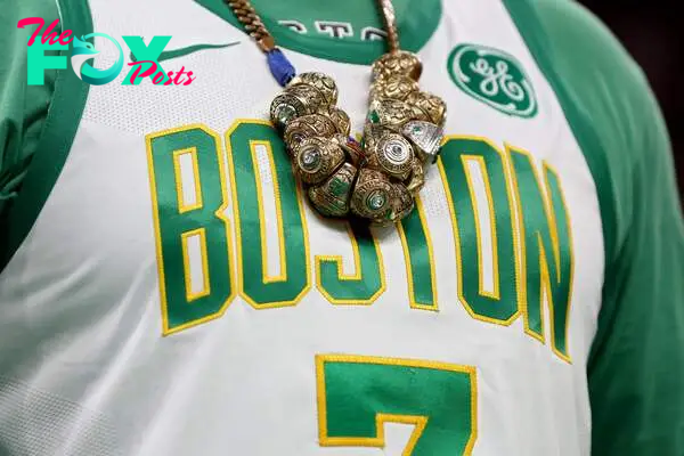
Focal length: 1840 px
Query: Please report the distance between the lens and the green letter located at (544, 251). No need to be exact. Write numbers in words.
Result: one hundred twelve centimetres
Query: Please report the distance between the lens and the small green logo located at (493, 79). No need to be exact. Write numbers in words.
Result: one hundred seventeen centimetres
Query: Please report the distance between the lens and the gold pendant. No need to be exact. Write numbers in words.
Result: one hundred six centimetres
